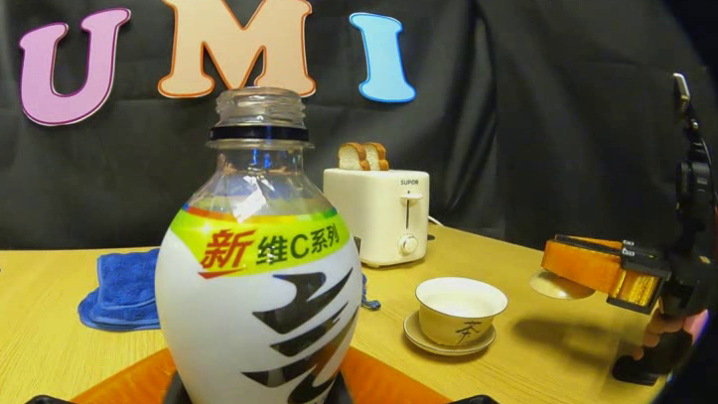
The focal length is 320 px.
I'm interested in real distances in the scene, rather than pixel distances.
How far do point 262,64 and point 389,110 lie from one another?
14.33 inches

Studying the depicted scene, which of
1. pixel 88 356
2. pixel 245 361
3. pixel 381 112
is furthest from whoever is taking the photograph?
pixel 381 112

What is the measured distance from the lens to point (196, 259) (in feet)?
0.227

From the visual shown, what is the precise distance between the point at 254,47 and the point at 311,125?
252 mm

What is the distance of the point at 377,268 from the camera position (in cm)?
48.7

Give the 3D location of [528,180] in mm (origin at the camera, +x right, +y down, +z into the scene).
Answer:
(615, -85, 1017)

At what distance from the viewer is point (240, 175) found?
0.083 m

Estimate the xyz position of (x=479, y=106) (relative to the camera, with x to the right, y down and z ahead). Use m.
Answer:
(0.441, -0.362, 1.019)

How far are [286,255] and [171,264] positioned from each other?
0.031 metres

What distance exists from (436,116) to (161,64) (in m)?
0.759

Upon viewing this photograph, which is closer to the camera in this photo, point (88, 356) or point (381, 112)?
point (88, 356)

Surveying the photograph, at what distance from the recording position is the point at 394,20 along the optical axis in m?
0.847

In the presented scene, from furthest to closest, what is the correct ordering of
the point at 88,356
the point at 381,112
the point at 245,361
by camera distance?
the point at 381,112, the point at 88,356, the point at 245,361

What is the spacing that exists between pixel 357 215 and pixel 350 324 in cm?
39.3

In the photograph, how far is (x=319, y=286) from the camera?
0.257 feet

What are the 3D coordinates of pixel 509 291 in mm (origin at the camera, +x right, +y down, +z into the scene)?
(220, 133, 395)

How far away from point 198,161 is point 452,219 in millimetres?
783

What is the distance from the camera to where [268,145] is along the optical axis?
0.281 ft

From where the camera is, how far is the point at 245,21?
2.025ft

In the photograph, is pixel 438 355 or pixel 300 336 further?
pixel 438 355

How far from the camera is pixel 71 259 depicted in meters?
0.359

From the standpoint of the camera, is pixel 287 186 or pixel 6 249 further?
pixel 6 249

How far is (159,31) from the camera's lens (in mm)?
505
